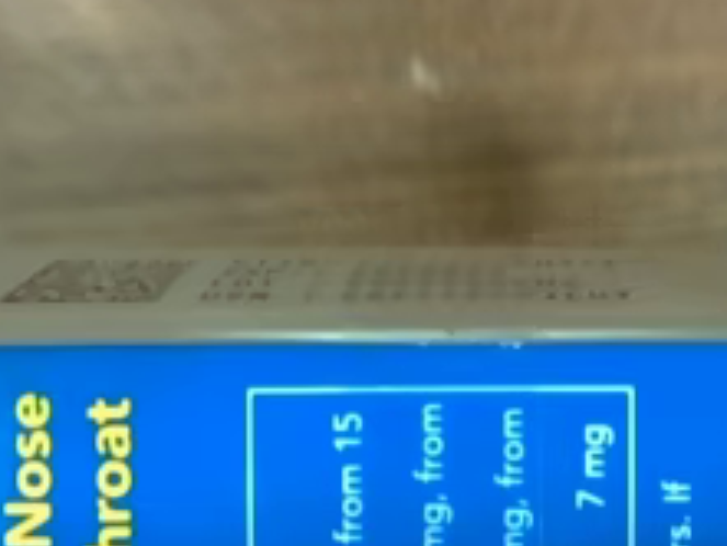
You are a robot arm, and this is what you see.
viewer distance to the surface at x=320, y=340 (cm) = 6
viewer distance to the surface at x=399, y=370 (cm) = 6
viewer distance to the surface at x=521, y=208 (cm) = 14
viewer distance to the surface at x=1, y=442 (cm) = 7
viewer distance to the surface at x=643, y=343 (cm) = 6
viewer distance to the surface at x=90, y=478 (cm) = 7
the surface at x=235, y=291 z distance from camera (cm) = 8
